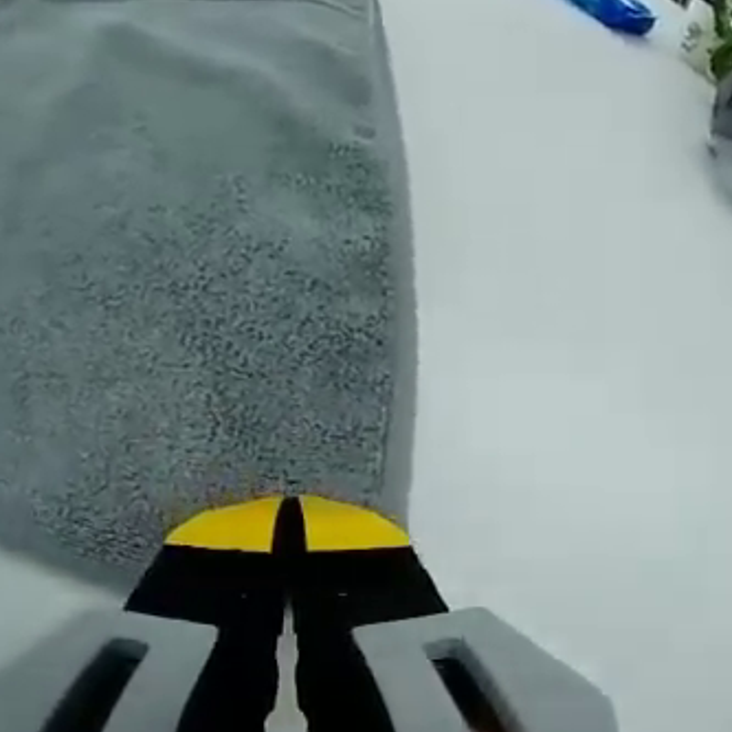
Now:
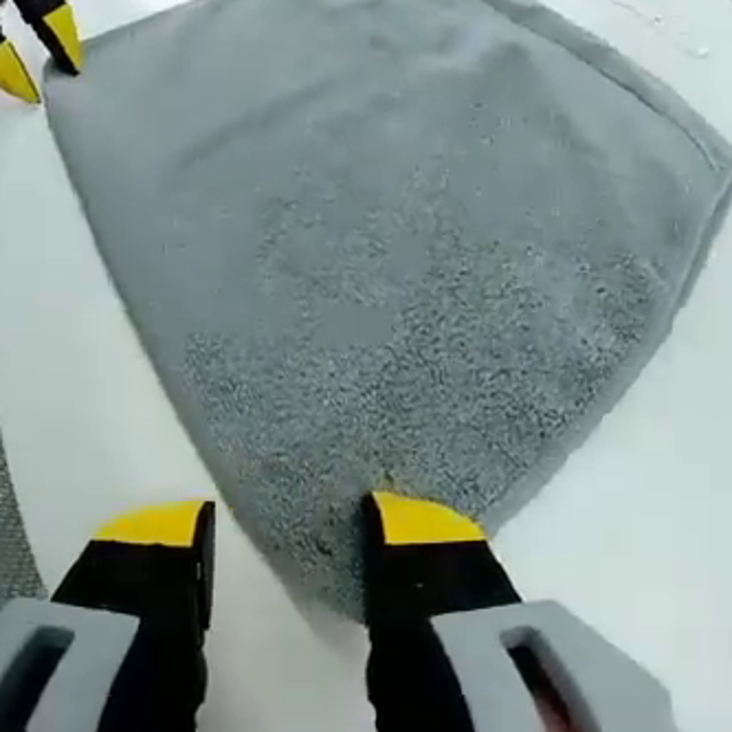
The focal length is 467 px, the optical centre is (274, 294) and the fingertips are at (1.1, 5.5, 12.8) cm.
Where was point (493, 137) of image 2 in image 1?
[143, 123]
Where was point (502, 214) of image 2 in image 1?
[196, 188]
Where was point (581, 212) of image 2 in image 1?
[262, 133]
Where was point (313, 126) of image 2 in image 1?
out of view
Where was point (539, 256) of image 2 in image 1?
[255, 200]
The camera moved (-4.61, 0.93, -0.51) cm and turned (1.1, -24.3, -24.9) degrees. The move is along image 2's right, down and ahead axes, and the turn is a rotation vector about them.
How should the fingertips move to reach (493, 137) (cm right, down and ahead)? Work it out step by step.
Match in image 1: (143, 123)
Lens distortion: too large to triangulate
Estimated depth ~ 19.3 cm
Right of the camera ~ 10.2 cm
Down from the camera ~ -7.4 cm
Offset = (right, down, depth) - fingertips = (10.2, -7.4, 19.3) - (1.1, 5.5, 12.8) = (9.1, -12.9, 6.5) cm
Would closing now pinch that exact spot? no
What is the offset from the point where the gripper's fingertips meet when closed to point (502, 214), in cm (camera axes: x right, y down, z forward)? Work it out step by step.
Match in image 1: (196, 188)
Lens distortion: too large to triangulate
Estimated depth ~ 16.9 cm
Right of the camera ~ 9.1 cm
Down from the camera ~ -3.2 cm
Offset = (right, down, depth) - fingertips = (9.1, -3.2, 16.9) - (1.1, 5.5, 12.8) = (8.0, -8.7, 4.1) cm
Would closing now pinch that exact spot? no
